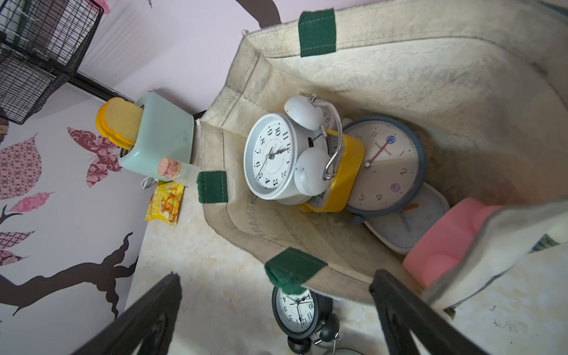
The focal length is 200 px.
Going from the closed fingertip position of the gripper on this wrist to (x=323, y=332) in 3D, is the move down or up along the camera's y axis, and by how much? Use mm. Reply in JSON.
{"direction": "down", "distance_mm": 162}

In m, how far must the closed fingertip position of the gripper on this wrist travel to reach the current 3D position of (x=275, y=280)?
0.06

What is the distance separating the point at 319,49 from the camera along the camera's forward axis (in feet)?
0.70

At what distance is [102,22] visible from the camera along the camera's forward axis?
1.478ft

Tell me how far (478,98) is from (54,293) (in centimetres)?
93.9

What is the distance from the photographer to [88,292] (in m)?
0.59

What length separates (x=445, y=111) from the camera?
20.6cm

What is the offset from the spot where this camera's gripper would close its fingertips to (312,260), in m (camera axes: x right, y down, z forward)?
(0.030, 0.020, 0.074)

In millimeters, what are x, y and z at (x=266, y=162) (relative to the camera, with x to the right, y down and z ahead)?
(-14, -11, 267)

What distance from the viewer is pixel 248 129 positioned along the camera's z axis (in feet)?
0.98

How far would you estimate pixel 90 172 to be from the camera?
625mm

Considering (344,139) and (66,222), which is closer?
(344,139)

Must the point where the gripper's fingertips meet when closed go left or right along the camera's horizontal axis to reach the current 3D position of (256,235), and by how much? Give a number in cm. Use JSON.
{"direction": "left", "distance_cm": 2.2}

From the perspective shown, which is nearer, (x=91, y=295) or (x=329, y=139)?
(x=329, y=139)

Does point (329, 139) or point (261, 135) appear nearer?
point (329, 139)

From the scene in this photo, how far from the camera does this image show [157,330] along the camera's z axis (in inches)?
3.21

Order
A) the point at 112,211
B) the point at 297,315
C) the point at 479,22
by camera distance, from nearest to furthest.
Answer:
the point at 479,22 < the point at 297,315 < the point at 112,211

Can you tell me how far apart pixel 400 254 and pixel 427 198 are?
0.08 meters

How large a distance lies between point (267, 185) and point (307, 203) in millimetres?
57

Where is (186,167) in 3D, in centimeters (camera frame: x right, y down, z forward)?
(-24.8, -0.9, 54.4)

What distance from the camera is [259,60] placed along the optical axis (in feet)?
0.84

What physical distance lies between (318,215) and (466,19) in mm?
219

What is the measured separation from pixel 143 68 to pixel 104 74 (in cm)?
14.9

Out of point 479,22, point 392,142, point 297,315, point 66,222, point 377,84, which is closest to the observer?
point 479,22

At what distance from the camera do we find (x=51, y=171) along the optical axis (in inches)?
21.90

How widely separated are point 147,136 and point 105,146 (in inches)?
10.12

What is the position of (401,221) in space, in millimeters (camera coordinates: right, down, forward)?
(166, 63, 265)
